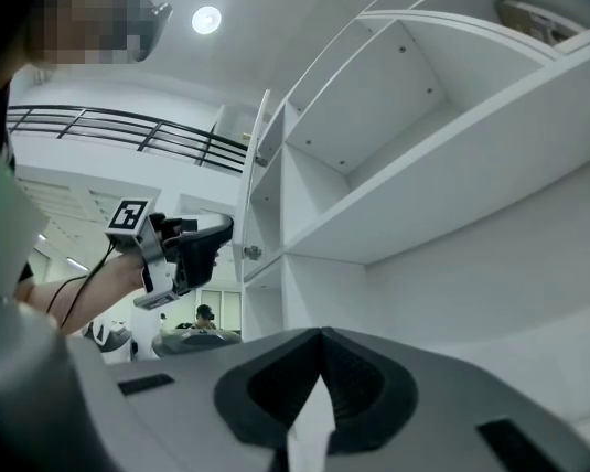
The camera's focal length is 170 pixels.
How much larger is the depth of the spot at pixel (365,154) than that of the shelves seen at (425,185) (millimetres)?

320 mm

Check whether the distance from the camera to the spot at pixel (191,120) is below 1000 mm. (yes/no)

no

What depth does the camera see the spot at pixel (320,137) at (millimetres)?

415 mm

